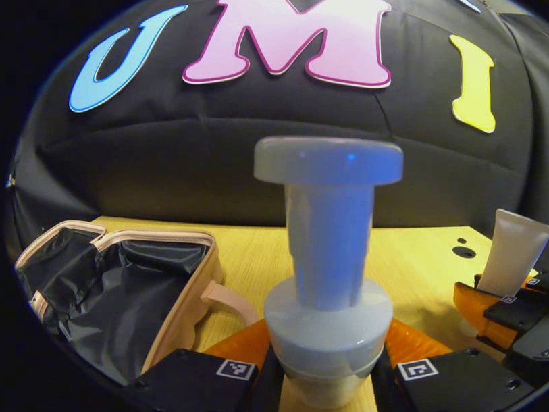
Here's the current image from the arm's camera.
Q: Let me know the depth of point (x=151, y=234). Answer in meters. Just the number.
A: 0.309
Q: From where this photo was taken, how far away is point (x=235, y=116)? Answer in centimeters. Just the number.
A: 33.7
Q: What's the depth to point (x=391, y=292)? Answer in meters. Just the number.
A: 0.243
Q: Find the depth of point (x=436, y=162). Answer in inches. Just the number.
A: 13.4
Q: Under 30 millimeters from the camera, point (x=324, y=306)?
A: No
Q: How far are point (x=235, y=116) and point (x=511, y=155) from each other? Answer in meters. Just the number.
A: 0.660
